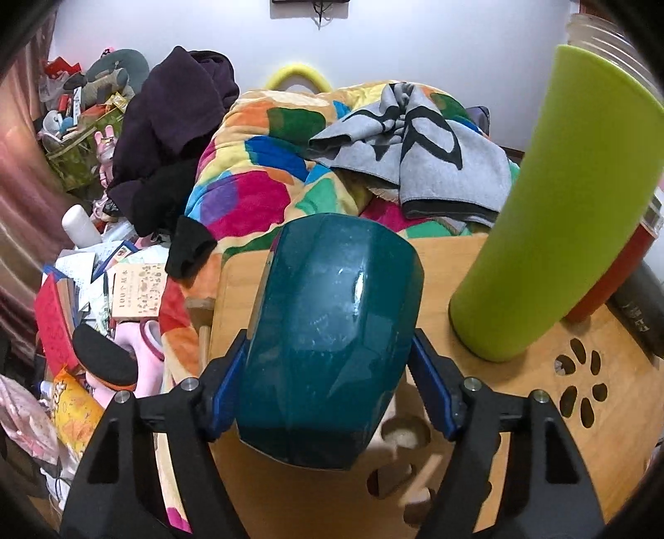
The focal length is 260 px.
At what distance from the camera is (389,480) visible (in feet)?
0.297

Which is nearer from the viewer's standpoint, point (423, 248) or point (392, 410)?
point (392, 410)

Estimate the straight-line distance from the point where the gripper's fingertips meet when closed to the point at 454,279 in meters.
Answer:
0.102

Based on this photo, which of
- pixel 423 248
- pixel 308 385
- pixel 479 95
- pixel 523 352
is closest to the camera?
pixel 308 385

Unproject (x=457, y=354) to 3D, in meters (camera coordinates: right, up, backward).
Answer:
(0.075, -0.052, -0.135)

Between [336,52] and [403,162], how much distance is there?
1.323m

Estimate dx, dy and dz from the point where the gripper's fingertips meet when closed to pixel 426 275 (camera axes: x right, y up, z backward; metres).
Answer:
(0.068, 0.030, -0.044)

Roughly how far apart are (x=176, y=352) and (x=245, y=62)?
5.010ft

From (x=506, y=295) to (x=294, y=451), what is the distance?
0.111 m

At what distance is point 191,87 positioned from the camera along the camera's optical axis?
46.8cm

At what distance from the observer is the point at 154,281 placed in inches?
15.45

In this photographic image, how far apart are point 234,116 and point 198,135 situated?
0.364ft

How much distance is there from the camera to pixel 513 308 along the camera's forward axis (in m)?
0.098

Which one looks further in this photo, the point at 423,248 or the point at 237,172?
the point at 237,172

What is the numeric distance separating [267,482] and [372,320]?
0.100 metres

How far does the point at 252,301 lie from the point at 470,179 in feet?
1.137

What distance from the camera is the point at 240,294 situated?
16.2 cm

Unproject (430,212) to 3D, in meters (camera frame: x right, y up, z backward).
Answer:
(0.122, 0.068, -0.296)

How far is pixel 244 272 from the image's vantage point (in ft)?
0.570

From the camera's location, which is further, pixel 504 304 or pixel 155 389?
pixel 155 389

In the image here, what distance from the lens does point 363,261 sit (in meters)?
0.085

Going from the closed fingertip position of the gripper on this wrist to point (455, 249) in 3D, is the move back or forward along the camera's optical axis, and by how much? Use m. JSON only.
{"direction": "forward", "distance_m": 0.062}

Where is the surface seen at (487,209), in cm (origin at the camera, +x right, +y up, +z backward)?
(21.4, 8.1, -29.9)

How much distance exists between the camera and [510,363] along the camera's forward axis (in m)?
0.127

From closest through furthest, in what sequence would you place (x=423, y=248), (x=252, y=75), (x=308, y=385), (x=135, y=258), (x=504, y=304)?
(x=308, y=385)
(x=504, y=304)
(x=423, y=248)
(x=135, y=258)
(x=252, y=75)

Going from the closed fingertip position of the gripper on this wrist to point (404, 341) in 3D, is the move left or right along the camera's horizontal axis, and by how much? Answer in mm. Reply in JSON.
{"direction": "right", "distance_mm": 27}

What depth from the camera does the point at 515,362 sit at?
127 millimetres
